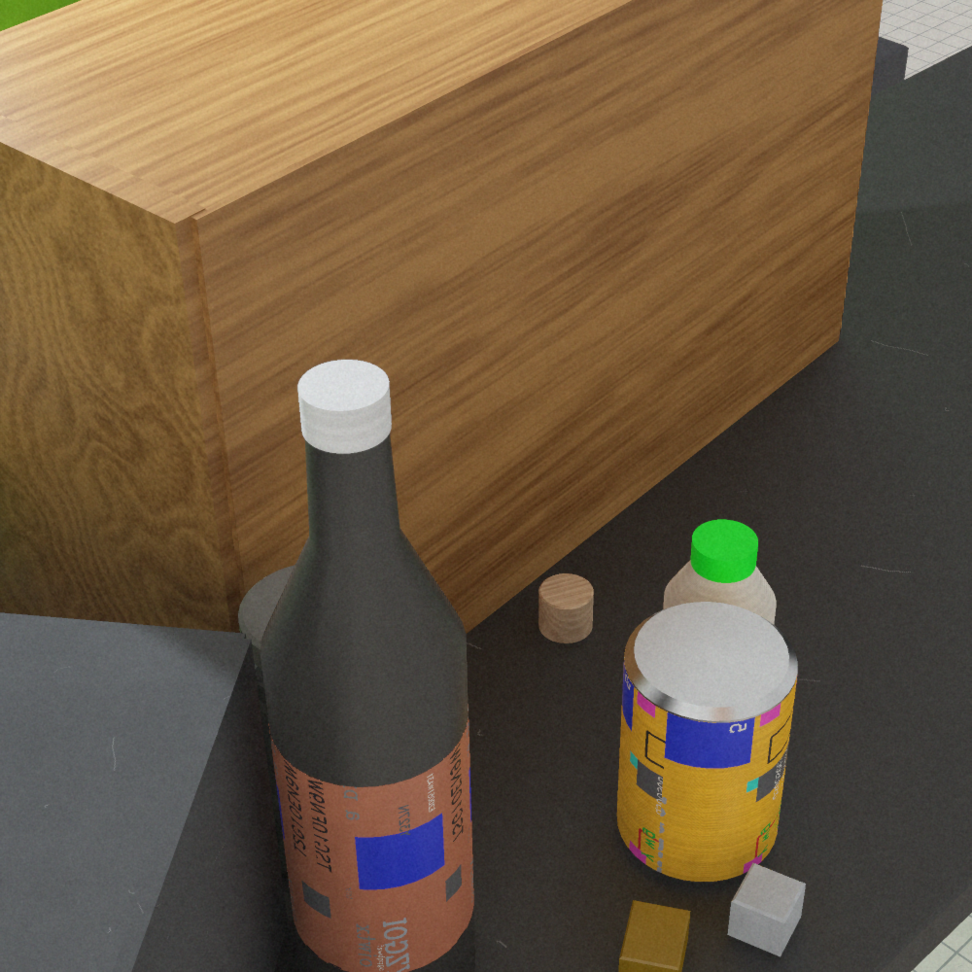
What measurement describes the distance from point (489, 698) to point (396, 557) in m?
0.291

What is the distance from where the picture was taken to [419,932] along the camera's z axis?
2.282 ft

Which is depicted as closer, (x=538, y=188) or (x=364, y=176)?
(x=364, y=176)

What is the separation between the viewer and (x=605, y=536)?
989mm

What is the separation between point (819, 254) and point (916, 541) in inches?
7.83

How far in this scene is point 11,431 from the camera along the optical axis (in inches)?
32.51

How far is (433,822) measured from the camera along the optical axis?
2.177 feet

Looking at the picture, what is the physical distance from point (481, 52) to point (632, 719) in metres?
0.298

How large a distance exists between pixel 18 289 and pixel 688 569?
1.062ft

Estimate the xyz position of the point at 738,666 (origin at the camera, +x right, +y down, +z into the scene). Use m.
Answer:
(0.107, 0.076, 0.744)

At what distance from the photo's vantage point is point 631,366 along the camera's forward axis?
949mm

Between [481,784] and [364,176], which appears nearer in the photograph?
[364,176]

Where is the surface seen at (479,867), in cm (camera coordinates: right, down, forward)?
(-0.3, 17.4, 80.1)

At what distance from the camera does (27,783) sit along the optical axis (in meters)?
0.617

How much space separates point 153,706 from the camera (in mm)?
647

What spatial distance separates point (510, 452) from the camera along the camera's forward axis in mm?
889

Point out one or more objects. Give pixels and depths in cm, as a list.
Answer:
- can (704, 740): 73.2 cm
- cube (766, 909): 74.9 cm

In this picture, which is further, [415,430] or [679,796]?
[415,430]
